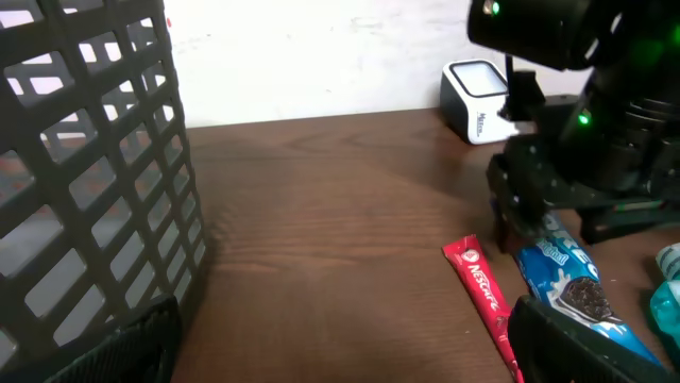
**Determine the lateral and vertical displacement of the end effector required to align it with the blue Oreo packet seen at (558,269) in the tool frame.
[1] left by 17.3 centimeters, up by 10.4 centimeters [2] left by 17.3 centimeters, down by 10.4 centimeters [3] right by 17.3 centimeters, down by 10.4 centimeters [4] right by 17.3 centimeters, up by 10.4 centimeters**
3

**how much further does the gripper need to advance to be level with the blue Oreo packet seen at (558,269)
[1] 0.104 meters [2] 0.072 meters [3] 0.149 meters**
3

